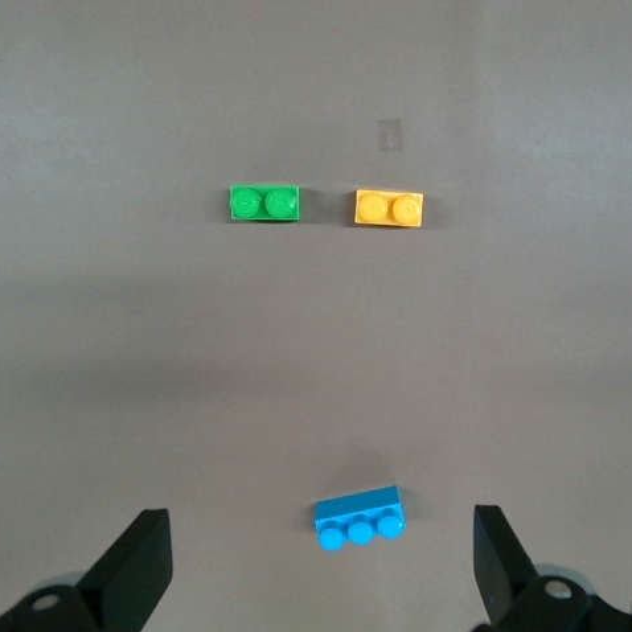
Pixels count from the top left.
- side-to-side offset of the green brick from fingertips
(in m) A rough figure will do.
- I'd say 0.09 m to the left.
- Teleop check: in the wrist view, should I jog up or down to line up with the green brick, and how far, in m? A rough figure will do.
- 0.14 m up.
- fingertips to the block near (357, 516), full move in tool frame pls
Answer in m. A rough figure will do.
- Go 0.01 m to the right, 0.18 m down and 0.37 m forward.
